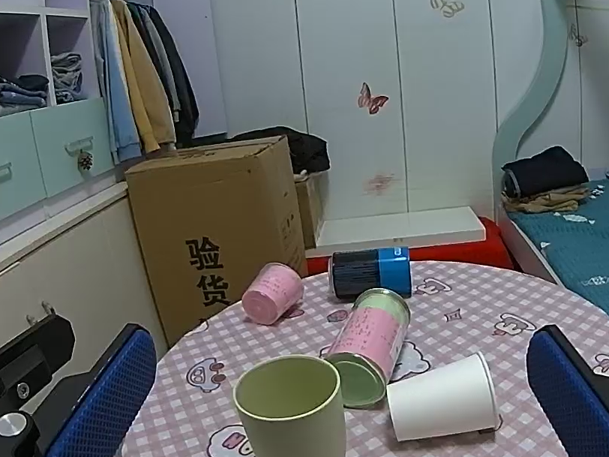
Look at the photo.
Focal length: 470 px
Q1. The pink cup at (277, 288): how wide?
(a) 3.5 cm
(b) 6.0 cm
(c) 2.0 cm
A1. b

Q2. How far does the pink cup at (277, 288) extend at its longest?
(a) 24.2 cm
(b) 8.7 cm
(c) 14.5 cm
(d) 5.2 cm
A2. b

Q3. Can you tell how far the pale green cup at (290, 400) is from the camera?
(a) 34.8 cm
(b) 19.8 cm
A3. a

